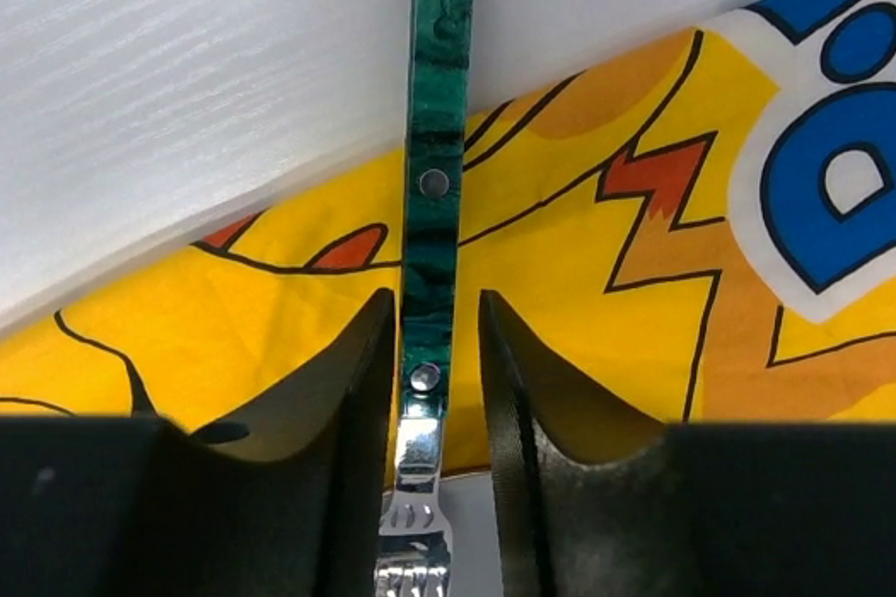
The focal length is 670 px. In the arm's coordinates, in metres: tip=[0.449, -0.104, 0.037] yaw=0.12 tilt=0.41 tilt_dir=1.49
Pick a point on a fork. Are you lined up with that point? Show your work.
Fork: pixel (415, 529)
Spot straight below the gripper: (433, 312)
Offset right in the picture ≈ -0.006 m
Offset up in the picture ≈ -0.066 m
Picture right, in the arm's axes = (cos(yaw), sin(yaw)) = (cos(0.12), sin(0.12)) = (0.993, 0.120)
Picture up, in the arm's axes = (-sin(yaw), cos(yaw)) = (-0.120, 0.993)
Move = offset right × picture right + offset up × picture up = -0.006 × (0.993, 0.120) + (-0.066) × (-0.120, 0.993) = (0.002, -0.066) m
Target = tip + move = (0.449, -0.104) + (0.002, -0.066) = (0.451, -0.170) m
Distance to move = √(0.002² + (-0.066)²) = 0.066 m
Lined up (within 0.02 m)? 0.066 ≥ 0.02, so no
